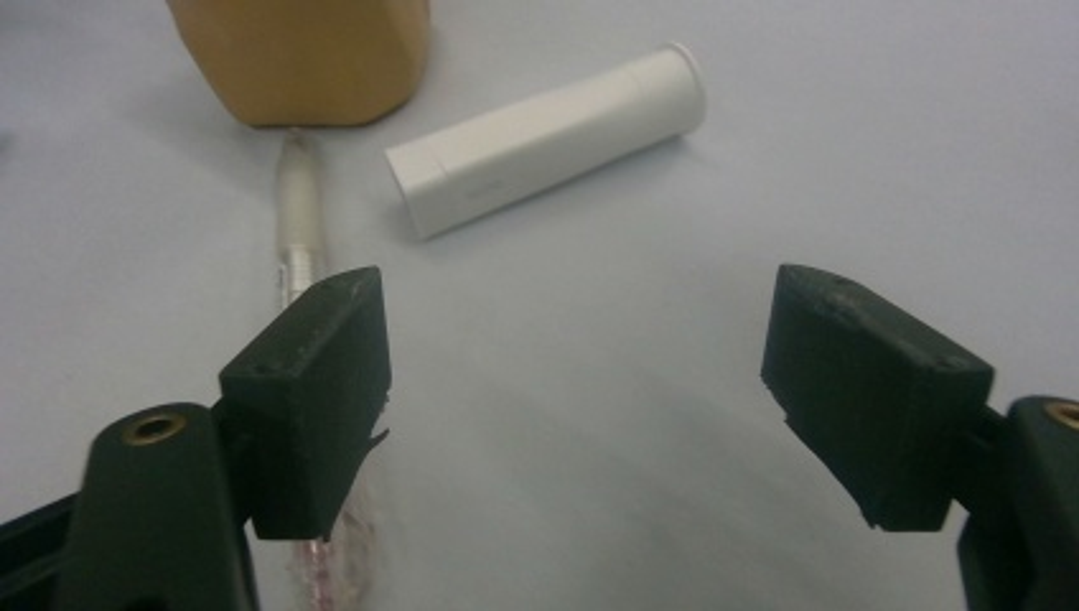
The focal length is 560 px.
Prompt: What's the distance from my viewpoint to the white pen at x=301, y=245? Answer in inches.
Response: In camera coordinates, the white pen at x=301, y=245 has a depth of 5.9 in.

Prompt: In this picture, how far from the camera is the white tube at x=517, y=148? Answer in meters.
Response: The depth of the white tube at x=517, y=148 is 0.143 m.

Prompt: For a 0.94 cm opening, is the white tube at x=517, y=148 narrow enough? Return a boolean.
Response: False

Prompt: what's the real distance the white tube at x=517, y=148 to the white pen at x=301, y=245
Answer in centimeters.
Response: A string stretched from the white tube at x=517, y=148 to the white pen at x=301, y=245 would measure 6.4 cm.

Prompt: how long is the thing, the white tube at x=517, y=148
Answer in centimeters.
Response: The true length of the white tube at x=517, y=148, not its pixel size, is 8.7 cm.

